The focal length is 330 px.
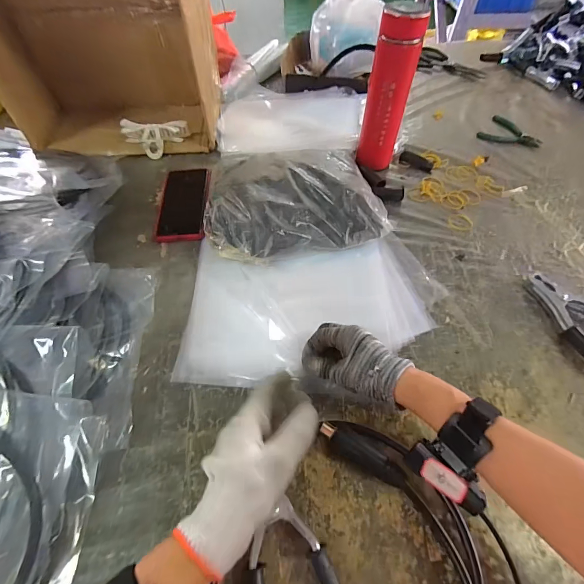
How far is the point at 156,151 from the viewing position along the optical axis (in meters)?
0.640

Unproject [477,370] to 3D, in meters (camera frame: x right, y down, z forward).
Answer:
(0.224, 0.094, 0.402)

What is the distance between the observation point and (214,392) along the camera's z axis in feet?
1.272

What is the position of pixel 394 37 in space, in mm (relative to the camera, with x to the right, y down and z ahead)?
(144, -357, 466)

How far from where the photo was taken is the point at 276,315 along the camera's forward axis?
438 mm

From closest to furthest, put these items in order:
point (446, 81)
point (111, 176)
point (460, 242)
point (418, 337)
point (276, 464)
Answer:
point (276, 464) → point (418, 337) → point (460, 242) → point (111, 176) → point (446, 81)

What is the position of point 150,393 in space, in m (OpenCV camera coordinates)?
(-0.163, 0.117, 0.382)

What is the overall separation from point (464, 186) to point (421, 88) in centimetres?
37.0

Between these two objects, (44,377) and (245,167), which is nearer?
(44,377)

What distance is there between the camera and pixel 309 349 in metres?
0.374

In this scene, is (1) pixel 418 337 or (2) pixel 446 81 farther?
(2) pixel 446 81

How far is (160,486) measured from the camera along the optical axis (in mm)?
330

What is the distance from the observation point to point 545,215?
0.557 meters

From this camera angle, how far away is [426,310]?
0.449 meters

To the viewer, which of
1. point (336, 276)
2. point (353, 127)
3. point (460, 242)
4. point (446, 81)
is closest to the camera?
point (336, 276)

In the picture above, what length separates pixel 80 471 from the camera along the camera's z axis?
32.0 cm

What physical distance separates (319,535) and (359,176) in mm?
468

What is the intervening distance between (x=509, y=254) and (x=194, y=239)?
48.4 cm

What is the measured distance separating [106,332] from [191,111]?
1.753 ft

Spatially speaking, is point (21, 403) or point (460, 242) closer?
point (21, 403)

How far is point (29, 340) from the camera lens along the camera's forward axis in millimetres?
358

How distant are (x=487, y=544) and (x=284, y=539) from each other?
0.186 m

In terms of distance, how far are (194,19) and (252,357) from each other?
0.515 m
